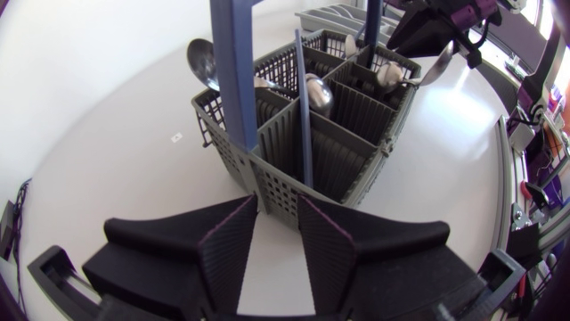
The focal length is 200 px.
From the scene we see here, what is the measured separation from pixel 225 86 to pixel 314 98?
0.08m

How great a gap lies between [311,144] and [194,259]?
139 millimetres

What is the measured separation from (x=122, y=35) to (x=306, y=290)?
0.69 metres

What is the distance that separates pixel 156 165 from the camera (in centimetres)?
26.6

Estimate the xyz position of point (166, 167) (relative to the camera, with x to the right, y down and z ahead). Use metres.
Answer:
(-0.160, 0.032, 0.263)

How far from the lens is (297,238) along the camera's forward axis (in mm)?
196

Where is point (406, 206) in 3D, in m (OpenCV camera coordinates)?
(0.160, 0.075, 0.204)

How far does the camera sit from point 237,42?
0.08 metres

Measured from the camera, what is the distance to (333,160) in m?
0.16

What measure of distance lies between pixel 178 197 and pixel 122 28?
52.3 cm

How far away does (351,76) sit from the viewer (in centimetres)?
21.2

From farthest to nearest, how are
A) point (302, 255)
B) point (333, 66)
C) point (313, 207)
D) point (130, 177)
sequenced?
point (130, 177) > point (333, 66) > point (302, 255) > point (313, 207)

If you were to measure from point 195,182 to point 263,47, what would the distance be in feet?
1.27

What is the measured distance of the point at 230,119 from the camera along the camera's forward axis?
0.12 meters

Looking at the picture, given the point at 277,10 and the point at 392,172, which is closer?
the point at 392,172

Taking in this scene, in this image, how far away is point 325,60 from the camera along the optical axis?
222 mm

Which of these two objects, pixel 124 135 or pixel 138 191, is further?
pixel 124 135

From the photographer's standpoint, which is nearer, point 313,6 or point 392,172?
point 392,172

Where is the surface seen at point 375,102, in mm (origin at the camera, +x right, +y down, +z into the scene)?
(90, -39, 166)

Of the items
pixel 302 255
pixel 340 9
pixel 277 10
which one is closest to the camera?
pixel 302 255

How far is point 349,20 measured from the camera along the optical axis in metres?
0.49

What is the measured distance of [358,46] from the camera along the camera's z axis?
232mm

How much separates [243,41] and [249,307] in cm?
21.9
